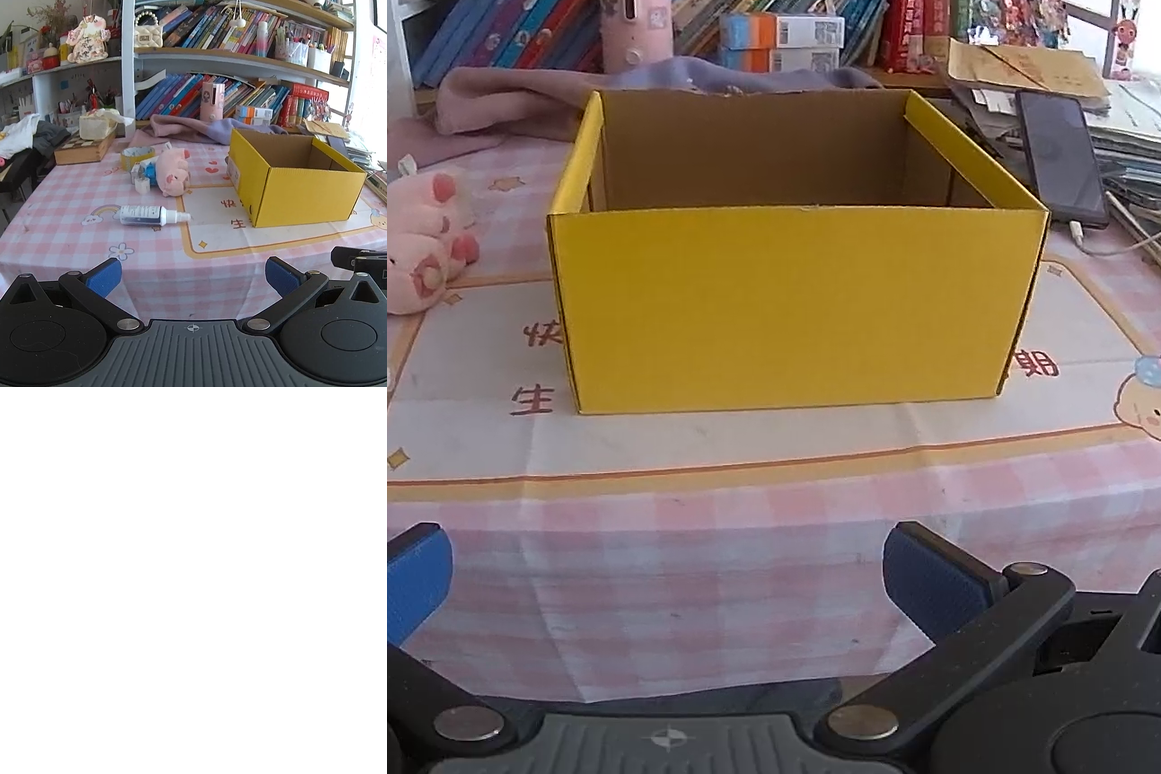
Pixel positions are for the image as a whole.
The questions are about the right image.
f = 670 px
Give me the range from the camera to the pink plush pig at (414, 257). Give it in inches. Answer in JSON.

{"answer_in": 15.3}

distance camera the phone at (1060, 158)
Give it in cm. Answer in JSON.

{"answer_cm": 58.2}

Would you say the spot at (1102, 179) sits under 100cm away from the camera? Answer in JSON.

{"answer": true}

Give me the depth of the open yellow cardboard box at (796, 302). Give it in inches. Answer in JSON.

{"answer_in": 12.6}

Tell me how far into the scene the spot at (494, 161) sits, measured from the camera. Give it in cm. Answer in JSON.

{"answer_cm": 62.9}

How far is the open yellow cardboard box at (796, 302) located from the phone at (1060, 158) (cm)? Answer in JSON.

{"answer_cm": 41.7}

